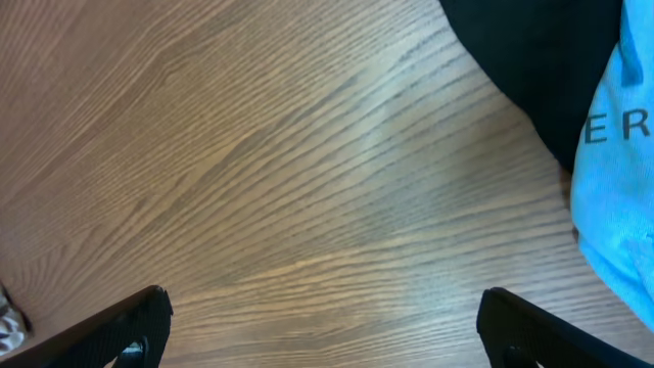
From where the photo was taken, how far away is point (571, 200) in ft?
0.633

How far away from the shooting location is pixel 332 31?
0.231 meters

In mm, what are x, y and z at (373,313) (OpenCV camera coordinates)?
(43, 114, 289)

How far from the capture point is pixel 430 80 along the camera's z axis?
0.217 m

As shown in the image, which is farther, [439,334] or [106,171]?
[106,171]

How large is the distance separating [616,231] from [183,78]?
330 millimetres

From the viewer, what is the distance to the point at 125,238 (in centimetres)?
38.7

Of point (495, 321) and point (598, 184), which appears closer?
point (495, 321)

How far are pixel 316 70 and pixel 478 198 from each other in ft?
0.484

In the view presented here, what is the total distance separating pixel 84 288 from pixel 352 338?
1.273 ft

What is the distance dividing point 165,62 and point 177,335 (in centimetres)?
31.9

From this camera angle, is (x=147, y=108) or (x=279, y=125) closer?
(x=279, y=125)

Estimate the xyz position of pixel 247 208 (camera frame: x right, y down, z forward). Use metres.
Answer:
(-0.070, 0.024, 0.306)

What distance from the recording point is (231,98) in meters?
0.278

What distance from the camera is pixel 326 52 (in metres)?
0.237

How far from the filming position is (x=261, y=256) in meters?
0.317

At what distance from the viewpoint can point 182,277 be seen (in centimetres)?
36.9

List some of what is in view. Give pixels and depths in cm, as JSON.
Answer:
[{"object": "light blue T-shirt", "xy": [613, 204], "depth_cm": 18.2}, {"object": "black garment", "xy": [531, 61], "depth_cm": 18.1}]
